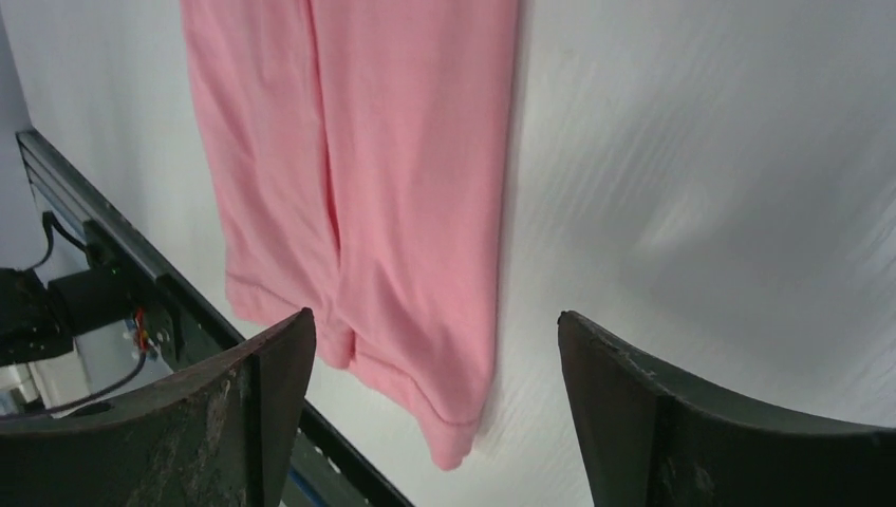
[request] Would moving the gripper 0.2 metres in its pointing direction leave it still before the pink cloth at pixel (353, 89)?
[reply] No.
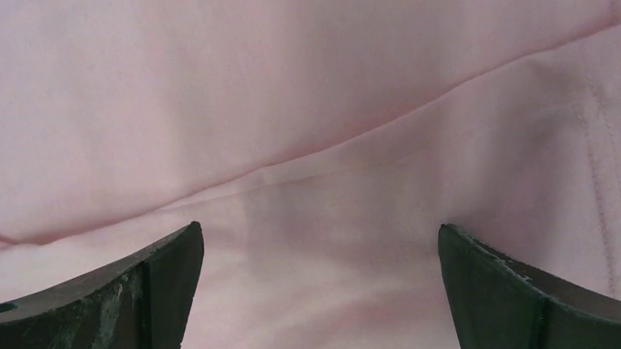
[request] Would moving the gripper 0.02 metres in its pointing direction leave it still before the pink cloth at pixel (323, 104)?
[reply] Yes.
